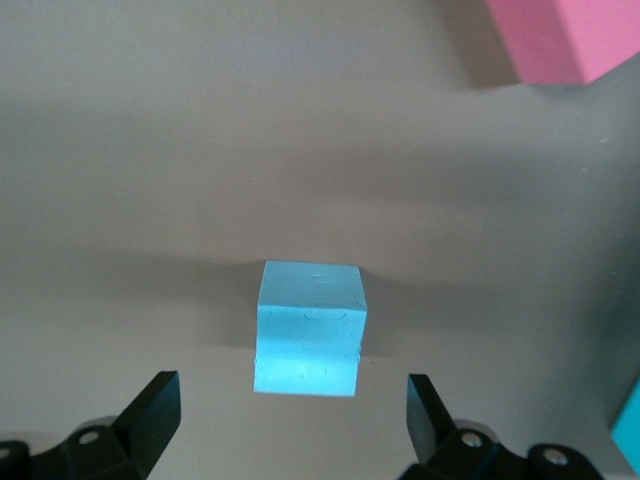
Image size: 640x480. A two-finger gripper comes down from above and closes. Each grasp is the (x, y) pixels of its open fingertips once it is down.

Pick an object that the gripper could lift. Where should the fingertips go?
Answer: [[244, 318], [373, 327]]

